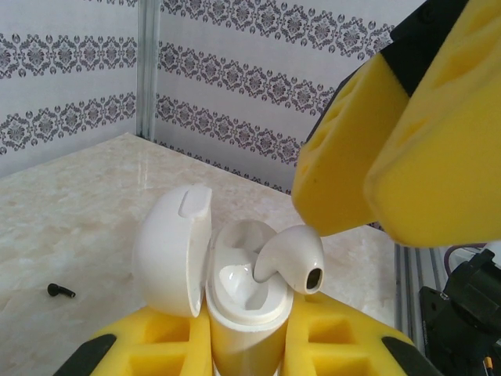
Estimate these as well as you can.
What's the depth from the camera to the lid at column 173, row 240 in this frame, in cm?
The lid at column 173, row 240 sits about 6.5 centimeters away.

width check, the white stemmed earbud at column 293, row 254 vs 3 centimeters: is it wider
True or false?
False.

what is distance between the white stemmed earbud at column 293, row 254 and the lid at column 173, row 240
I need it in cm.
The distance is about 2.7 centimeters.

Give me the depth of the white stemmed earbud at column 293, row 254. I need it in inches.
The camera is 2.8 inches from the white stemmed earbud at column 293, row 254.

